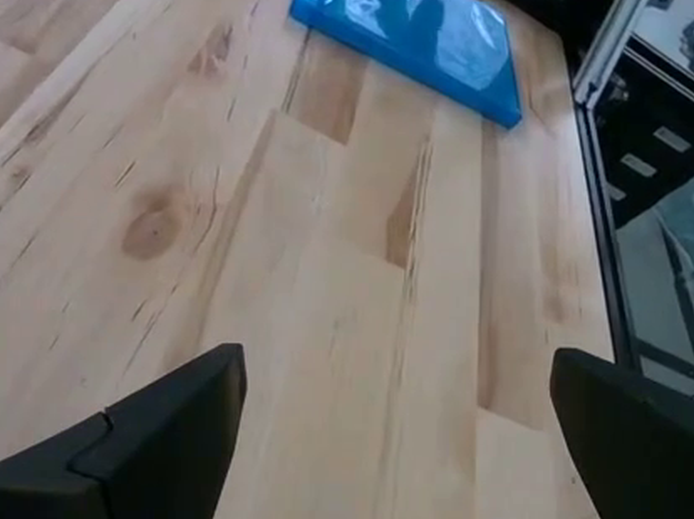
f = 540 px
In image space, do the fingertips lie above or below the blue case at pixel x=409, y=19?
below

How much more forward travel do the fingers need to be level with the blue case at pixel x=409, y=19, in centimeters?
31.6 centimeters

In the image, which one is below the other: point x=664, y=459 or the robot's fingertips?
point x=664, y=459

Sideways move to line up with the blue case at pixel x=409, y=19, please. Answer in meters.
right: 0.023 meters

